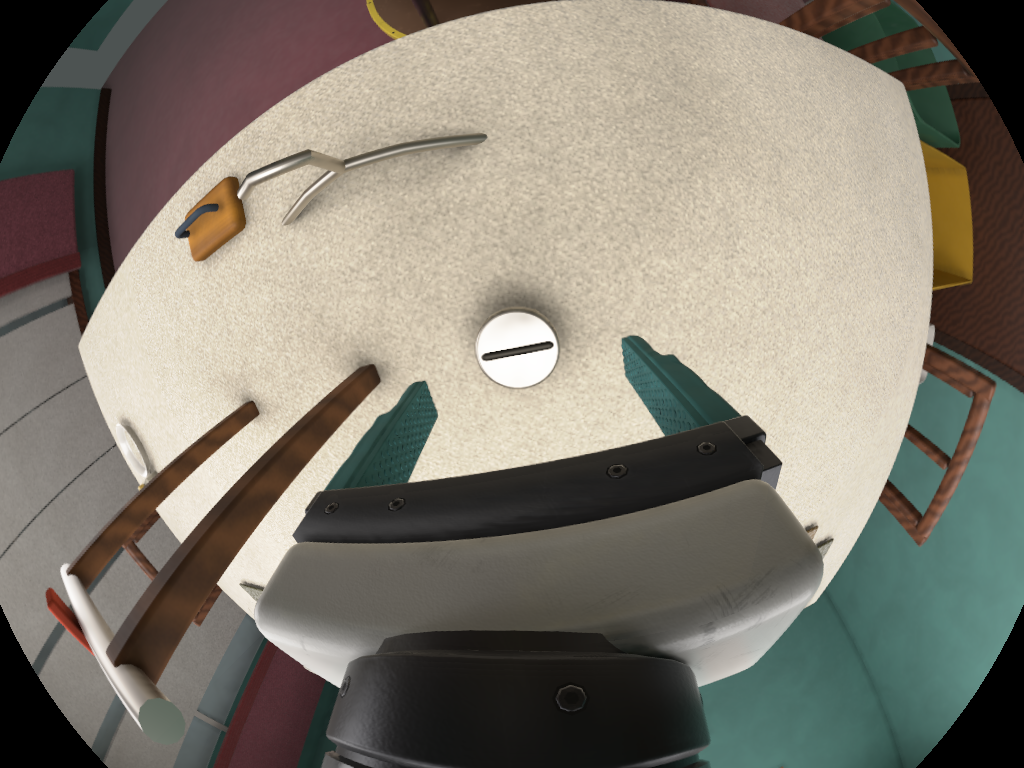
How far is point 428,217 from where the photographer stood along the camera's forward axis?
0.283 m

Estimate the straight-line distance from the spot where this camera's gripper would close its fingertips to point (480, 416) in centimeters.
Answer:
18.8

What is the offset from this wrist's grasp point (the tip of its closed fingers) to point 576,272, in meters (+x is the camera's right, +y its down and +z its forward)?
(0.053, -0.101, 0.114)

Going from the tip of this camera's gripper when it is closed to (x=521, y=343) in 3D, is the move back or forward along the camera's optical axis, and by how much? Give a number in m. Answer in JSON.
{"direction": "forward", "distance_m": 0.103}

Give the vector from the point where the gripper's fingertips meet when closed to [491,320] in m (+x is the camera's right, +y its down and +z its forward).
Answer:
(-0.025, -0.051, 0.096)

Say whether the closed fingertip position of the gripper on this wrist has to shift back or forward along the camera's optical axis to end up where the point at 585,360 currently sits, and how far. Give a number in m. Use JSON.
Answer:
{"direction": "forward", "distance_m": 0.148}

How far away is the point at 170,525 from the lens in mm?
591

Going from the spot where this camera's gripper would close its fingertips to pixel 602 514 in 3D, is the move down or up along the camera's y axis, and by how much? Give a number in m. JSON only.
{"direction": "down", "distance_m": 0.027}

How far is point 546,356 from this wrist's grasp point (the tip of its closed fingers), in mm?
111

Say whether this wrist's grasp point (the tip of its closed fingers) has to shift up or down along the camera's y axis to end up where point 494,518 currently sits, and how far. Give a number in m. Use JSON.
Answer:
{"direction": "down", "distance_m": 0.029}

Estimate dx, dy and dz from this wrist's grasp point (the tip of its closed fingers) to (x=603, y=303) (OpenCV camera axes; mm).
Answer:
(81, -75, 124)

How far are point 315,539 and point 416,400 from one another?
10.8 cm

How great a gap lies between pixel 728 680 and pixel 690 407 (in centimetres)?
311.4

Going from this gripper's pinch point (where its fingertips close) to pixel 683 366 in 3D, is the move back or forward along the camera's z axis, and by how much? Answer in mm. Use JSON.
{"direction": "back", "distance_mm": 62}

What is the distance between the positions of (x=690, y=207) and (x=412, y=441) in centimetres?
31.8

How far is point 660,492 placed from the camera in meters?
0.057

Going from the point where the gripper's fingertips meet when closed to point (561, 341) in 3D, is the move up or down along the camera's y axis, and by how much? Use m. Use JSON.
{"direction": "up", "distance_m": 0.039}

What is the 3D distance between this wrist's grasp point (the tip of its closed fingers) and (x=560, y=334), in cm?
15.1

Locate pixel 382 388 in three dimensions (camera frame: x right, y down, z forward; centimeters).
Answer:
(-14.5, 0.5, 35.6)

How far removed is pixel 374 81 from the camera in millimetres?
221
